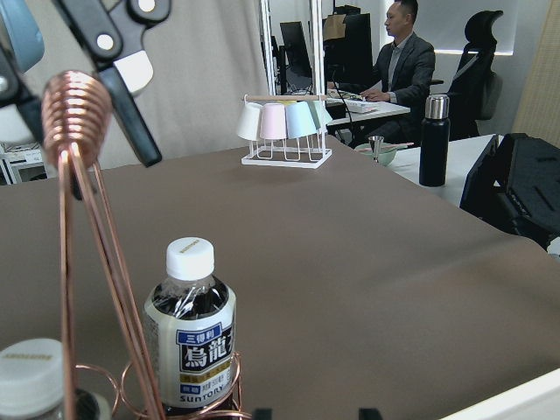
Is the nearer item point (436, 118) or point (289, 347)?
point (289, 347)

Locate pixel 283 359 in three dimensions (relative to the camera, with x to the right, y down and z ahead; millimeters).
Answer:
(3, 172, 461)

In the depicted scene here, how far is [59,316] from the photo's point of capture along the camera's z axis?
57.3 cm

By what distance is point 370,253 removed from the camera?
2.130ft

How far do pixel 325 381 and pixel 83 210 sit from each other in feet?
2.42

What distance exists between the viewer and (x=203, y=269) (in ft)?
0.85

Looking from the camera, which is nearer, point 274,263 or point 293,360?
point 293,360

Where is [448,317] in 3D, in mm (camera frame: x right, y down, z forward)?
(207, 134, 499)

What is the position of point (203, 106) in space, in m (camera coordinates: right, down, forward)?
(-0.343, -0.453, 1.790)

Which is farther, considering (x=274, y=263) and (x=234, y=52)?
(x=234, y=52)

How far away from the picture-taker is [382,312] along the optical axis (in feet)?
1.70

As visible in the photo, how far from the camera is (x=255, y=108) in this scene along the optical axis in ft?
3.46

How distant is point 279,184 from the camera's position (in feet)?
3.19

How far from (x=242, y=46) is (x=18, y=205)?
1.14m

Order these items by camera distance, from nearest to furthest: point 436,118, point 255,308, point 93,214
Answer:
point 93,214 < point 255,308 < point 436,118

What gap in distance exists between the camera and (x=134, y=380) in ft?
1.48

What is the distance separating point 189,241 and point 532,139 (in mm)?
810

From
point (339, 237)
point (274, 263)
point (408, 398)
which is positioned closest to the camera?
point (408, 398)

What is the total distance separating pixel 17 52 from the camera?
461 millimetres

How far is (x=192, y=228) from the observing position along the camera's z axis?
791mm

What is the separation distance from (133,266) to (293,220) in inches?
11.87

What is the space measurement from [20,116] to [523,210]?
2.459ft

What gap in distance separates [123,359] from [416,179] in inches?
37.73
